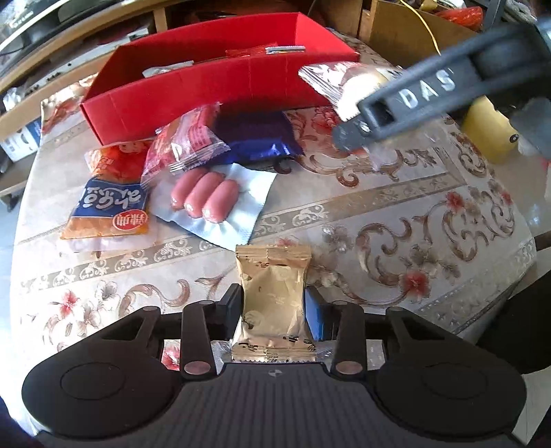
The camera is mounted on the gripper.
Relative to the camera, the spot at pixel (182, 72) sits at a depth of 185 mm.
The spot at pixel (132, 353) lies at roughly 60 mm from the camera.
The distance from the spot at pixel (467, 210) to the spot at pixel (132, 353) is 285 mm.
